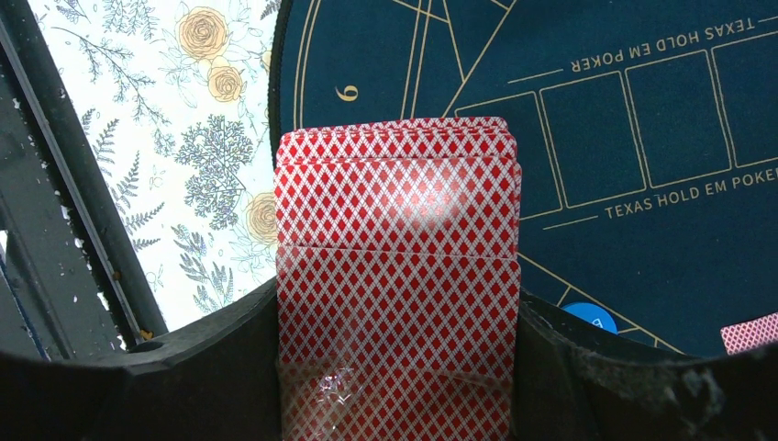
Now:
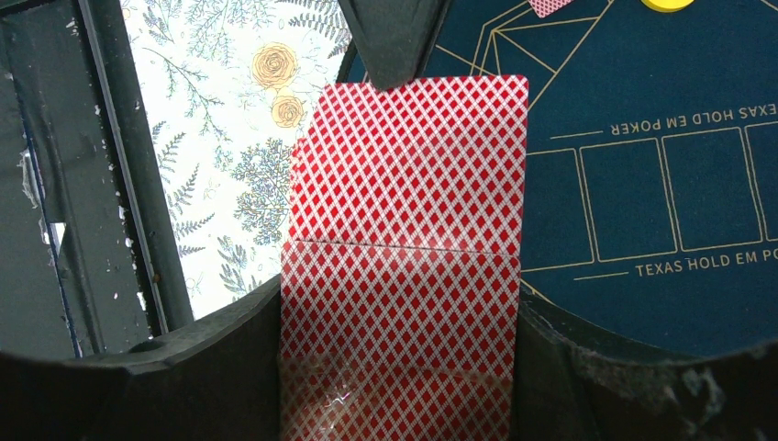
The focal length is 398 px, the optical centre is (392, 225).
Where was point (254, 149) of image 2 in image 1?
[196, 129]
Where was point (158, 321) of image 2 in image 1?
[125, 319]
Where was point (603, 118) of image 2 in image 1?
[562, 54]
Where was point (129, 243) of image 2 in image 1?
[80, 243]
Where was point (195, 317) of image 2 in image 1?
[165, 312]
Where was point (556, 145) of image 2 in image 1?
[514, 90]
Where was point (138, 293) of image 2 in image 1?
[99, 293]
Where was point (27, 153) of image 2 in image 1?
out of view
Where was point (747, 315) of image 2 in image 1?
[717, 245]
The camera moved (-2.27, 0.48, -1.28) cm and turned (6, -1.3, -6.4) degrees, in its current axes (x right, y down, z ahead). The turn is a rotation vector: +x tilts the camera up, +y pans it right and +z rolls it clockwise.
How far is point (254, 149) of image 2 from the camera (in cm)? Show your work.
Same point in image 1: (196, 129)
Lens distortion: small
With the camera's turn undone = (196, 129) rotated by (-6, 1.3, 6.4) degrees = (220, 153)
Shift in x = 220 - 254 = -34 px
Pixels from centre = 220 - 392 = -172 px
Depth = (focal length * move right - pixels from centre * move ahead) / shift = (398 * (-2.27) - (-172) * (-1.28)) / (-34) = (-903.46 - 220.16) / (-34) = -1123.62 / (-34) = 33.0 cm
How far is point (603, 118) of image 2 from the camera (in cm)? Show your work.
Same point in image 1: (562, 54)
Lens distortion: small
With the camera's turn undone = (562, 54) rotated by (-6, 1.3, 6.4) degrees = (582, 120)
Shift in x = 582 - 603 = -21 px
Pixels from centre = 582 - 392 = 190 px
Depth = (focal length * move right - pixels from centre * move ahead) / shift = (398 * (-2.27) - 190 * (-1.28)) / (-21) = (-903.46 - (-243.2)) / (-21) = -660.26 / (-21) = 31.4 cm
